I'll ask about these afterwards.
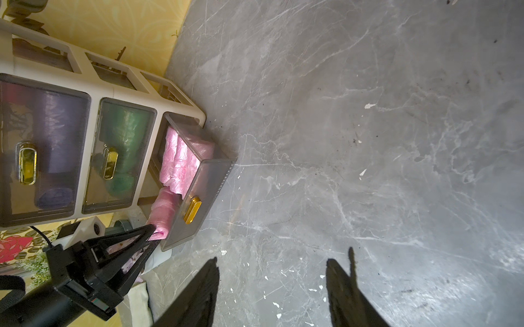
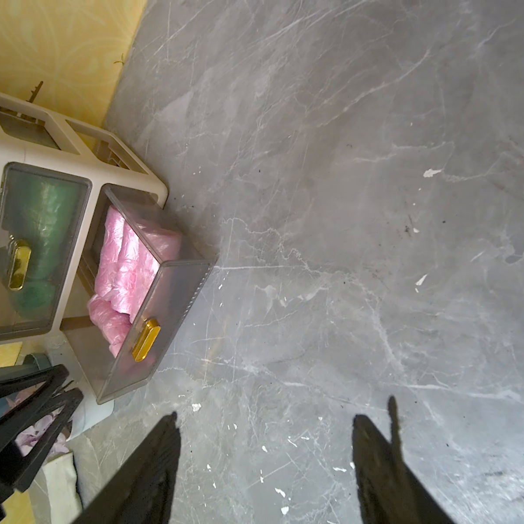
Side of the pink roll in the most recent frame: left.
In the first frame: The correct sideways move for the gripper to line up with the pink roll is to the left.
